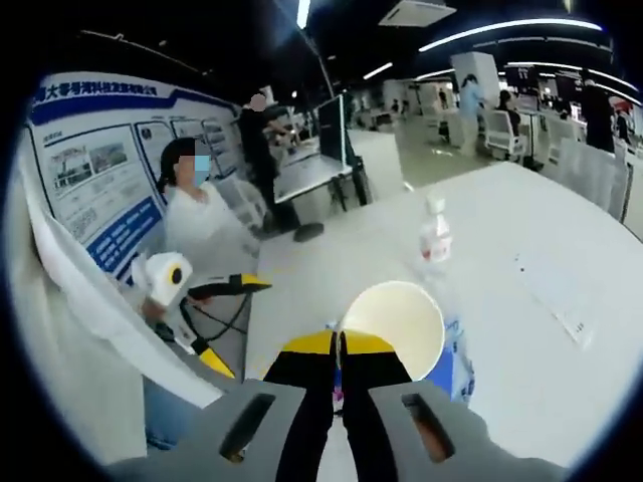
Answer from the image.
1. In terms of distance to the camera, which is greater: the surface at [499, 314] or the surface at [303, 348]?
A. the surface at [499, 314]
B. the surface at [303, 348]
A. the surface at [499, 314]
2. So how far is the surface at [397, 82] from the surface at [478, 388]?
A. 800 inches
B. 221 inches
C. 420 inches
B. 221 inches
3. What is the true 3D distance from the surface at [499, 314] to the surface at [468, 303]?
A. 5 inches
B. 3 inches
B. 3 inches
4. Find the distance between the surface at [478, 388] and the camera.
A. 5 inches
B. 7 inches
B. 7 inches
5. Compared to the surface at [468, 303], how much farther from the lens is the surface at [435, 100]?
A. 79 inches
B. 45 inches
C. 137 inches
C. 137 inches
